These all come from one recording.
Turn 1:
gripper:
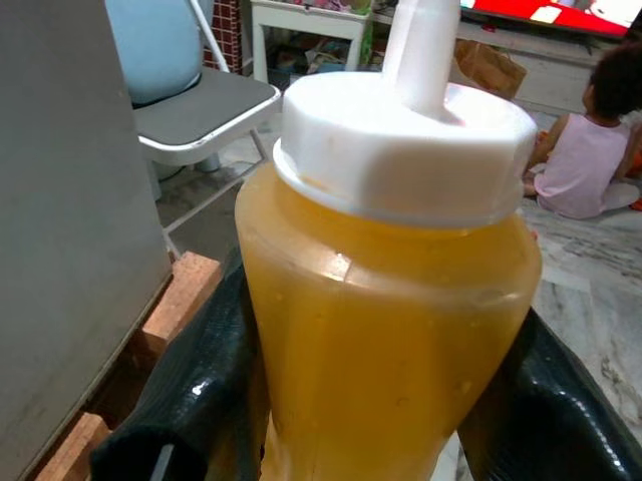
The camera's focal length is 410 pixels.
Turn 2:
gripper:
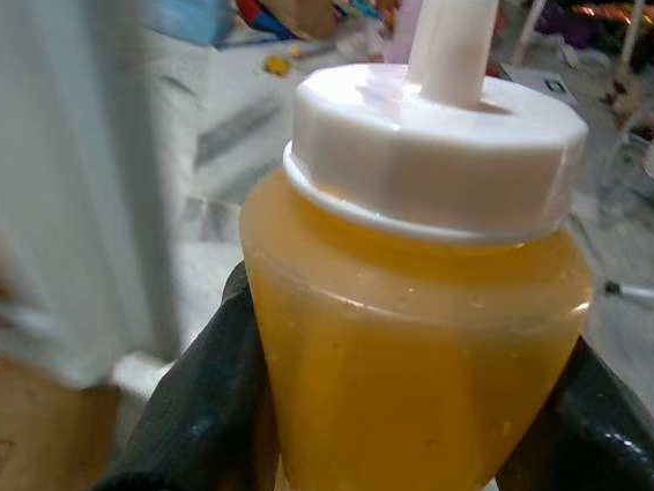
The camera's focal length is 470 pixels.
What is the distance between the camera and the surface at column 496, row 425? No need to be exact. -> I'd estimate 58 mm.
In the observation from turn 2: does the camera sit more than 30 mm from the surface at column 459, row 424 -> Yep.
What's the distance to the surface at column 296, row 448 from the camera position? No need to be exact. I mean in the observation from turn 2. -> Depth: 64 mm.
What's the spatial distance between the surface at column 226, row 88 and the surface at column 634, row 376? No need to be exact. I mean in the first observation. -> Roughly 1219 mm.
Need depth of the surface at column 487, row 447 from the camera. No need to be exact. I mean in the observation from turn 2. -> 60 mm or so.
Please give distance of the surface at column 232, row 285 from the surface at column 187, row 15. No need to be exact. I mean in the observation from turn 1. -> Somewhere around 1070 mm.
